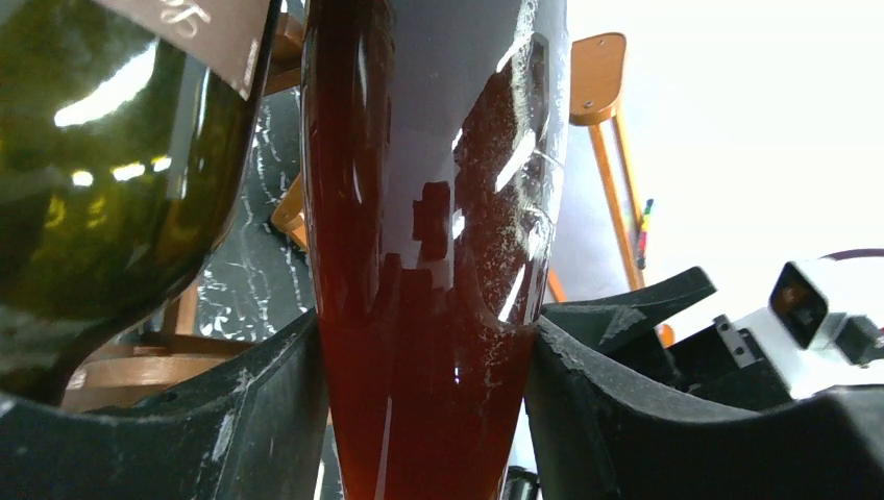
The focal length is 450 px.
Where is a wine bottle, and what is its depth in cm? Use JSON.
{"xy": [437, 80], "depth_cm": 8.6}
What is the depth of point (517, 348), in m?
0.11
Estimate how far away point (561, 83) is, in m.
0.09
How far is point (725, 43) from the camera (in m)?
0.62
